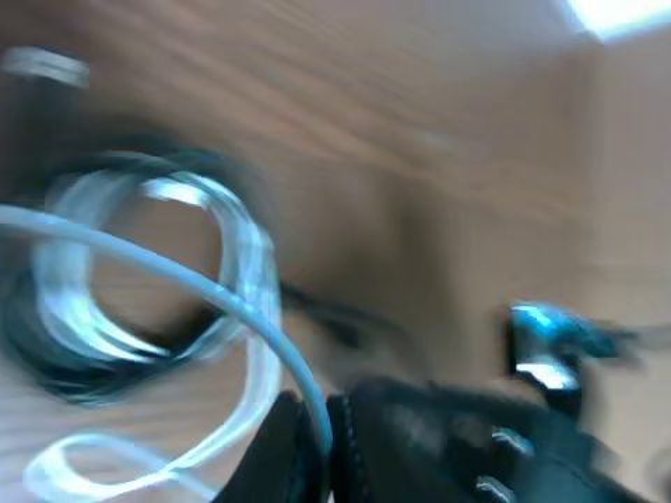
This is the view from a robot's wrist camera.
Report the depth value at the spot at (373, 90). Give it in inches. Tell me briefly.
The spot at (373, 90) sits 13.8 in from the camera.

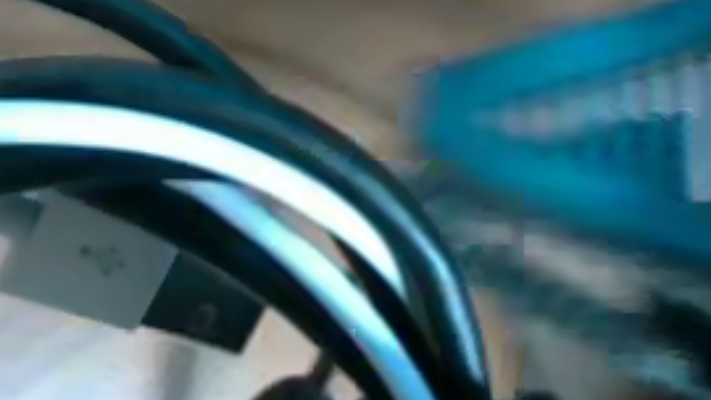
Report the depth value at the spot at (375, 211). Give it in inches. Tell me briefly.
The spot at (375, 211) sits 3.1 in from the camera.

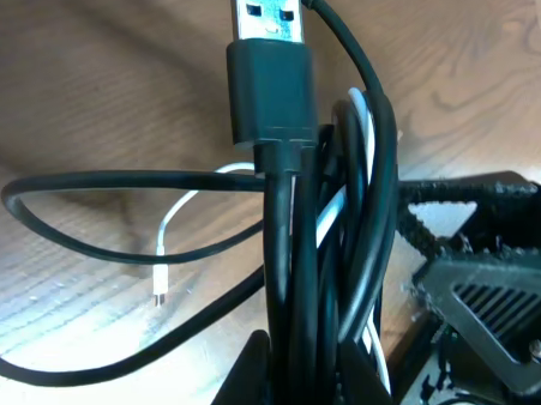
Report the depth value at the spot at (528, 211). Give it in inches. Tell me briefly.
The spot at (528, 211) sits 6.9 in from the camera.

